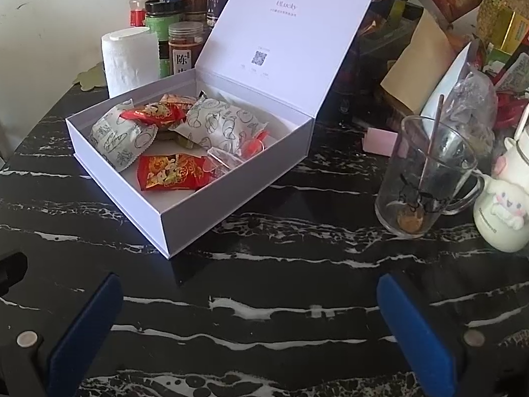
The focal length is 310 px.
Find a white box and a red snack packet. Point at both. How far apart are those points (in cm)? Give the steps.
White box: at (295, 11), depth ≈ 37.2 cm
Red snack packet: at (181, 169), depth ≈ 32.5 cm
Gap in the image plane ≈ 25.9 cm
Depth gap = 37.2 − 32.5 = 4.7 cm
Straight-line distance = √(gap in the image plane² + depth gap²) = √(25.9² + 4.7²) = 26.3 cm
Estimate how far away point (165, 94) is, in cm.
40.4
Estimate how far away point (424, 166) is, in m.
0.24
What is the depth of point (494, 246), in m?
0.28
